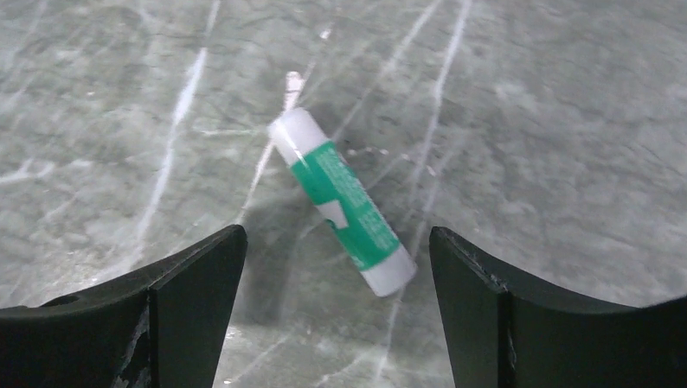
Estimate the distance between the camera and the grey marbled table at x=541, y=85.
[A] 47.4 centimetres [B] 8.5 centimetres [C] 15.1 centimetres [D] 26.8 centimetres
C
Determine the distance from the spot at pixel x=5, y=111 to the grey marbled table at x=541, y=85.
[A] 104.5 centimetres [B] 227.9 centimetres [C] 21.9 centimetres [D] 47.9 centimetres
C
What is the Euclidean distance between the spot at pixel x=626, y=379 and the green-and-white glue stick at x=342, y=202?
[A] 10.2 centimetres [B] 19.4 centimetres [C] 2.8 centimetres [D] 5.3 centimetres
A
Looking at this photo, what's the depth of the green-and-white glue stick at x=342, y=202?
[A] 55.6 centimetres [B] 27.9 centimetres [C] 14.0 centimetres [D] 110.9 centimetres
C
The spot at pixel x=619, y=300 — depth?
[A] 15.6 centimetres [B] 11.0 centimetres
A
